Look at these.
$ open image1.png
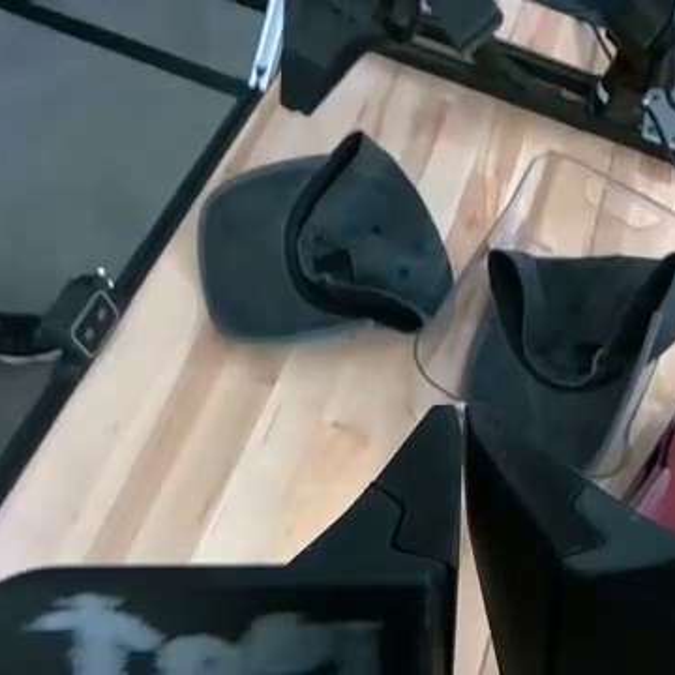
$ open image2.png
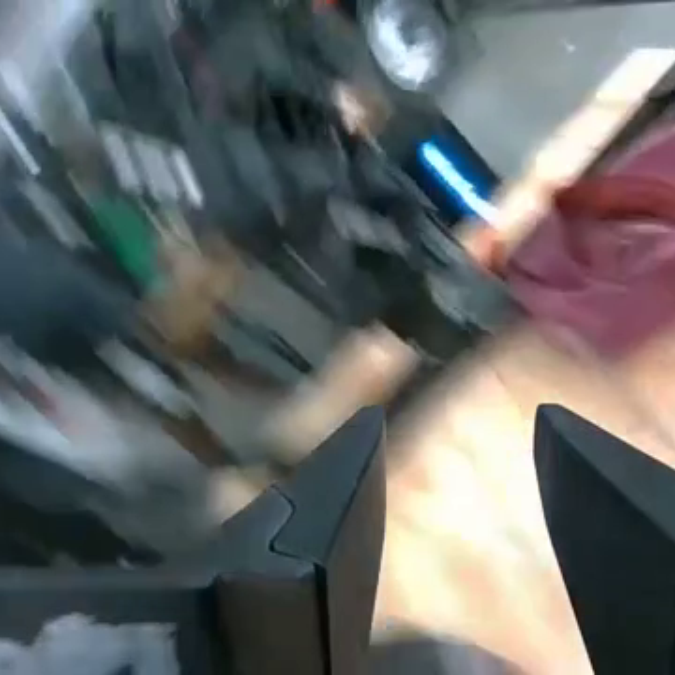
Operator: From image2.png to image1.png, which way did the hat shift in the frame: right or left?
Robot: left
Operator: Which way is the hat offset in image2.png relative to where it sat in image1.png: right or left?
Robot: right
